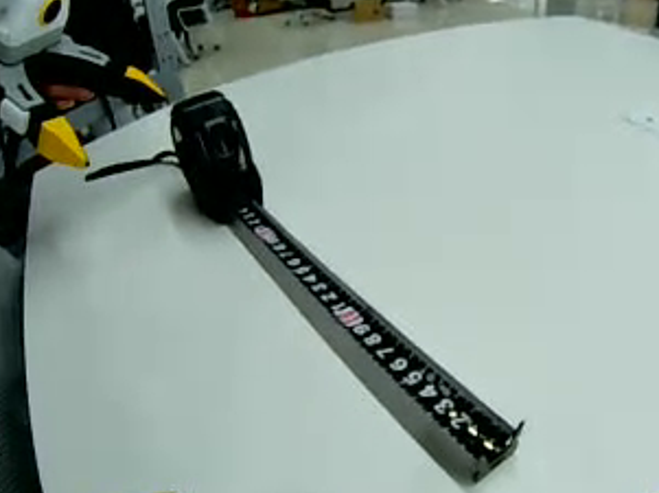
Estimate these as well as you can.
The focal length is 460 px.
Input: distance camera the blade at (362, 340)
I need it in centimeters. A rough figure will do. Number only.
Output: 21
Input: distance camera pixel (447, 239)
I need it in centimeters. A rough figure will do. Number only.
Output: 27
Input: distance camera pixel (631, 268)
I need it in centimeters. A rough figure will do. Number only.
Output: 22
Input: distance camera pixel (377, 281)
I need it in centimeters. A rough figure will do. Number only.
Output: 26
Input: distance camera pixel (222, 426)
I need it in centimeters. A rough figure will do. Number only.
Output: 19
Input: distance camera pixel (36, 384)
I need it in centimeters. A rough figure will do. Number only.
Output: 24
